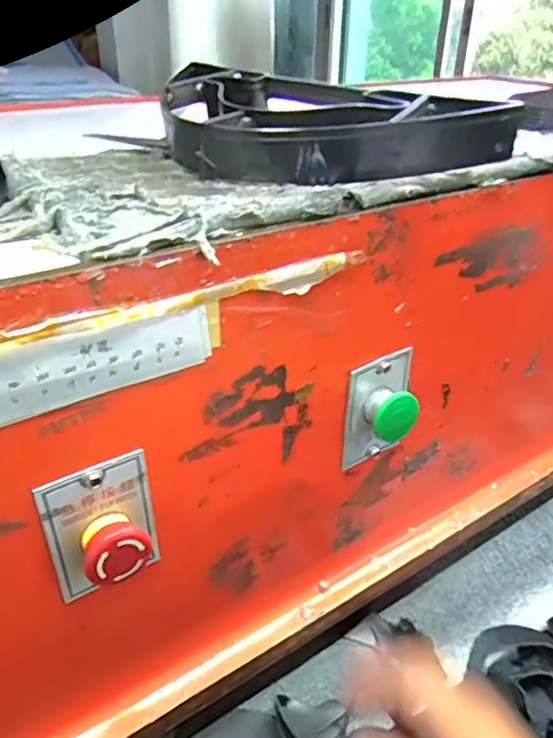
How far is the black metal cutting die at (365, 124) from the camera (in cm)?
38.8
